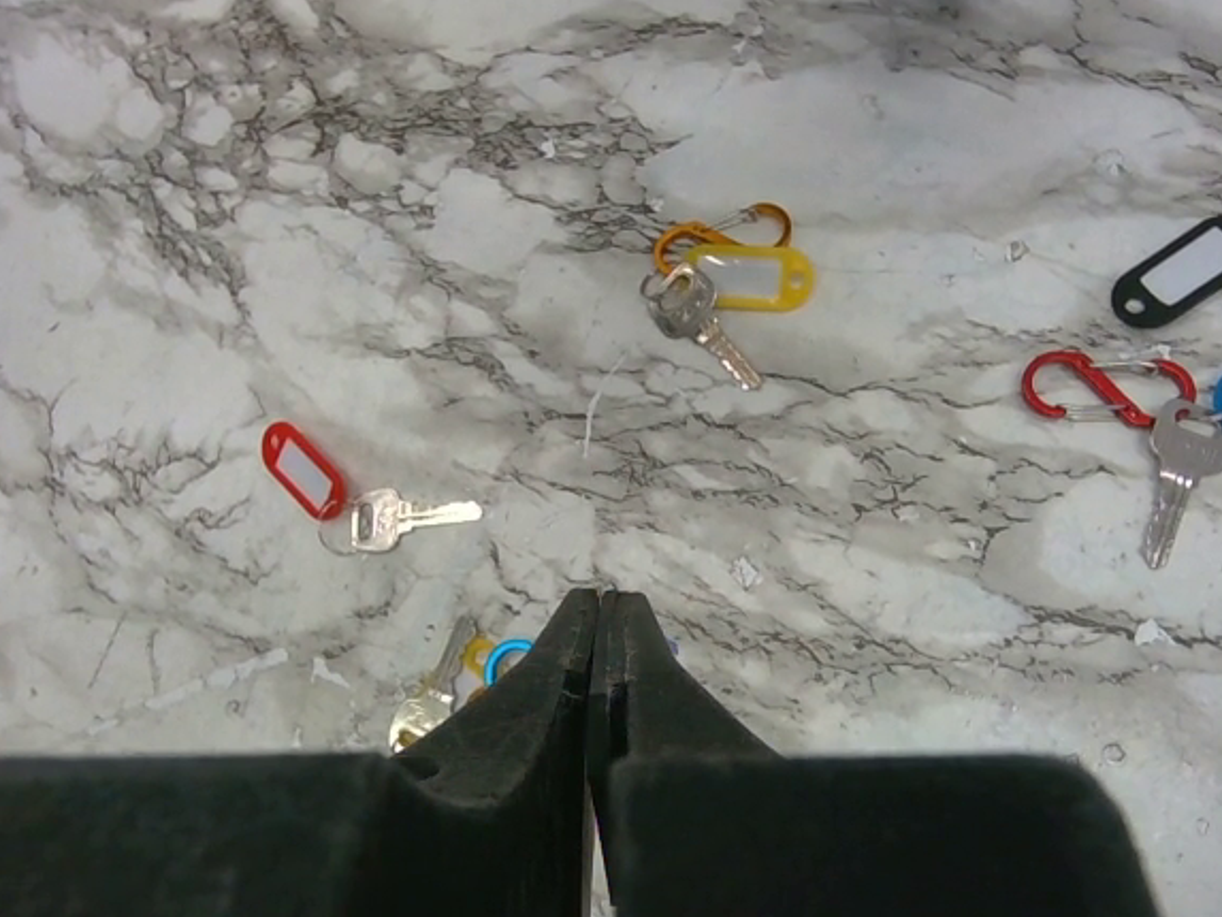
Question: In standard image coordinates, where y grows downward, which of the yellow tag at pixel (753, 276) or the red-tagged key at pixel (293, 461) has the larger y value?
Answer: The red-tagged key.

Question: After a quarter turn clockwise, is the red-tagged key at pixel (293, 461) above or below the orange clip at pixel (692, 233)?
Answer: Above.

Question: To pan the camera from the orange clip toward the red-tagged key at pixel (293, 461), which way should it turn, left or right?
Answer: Left.

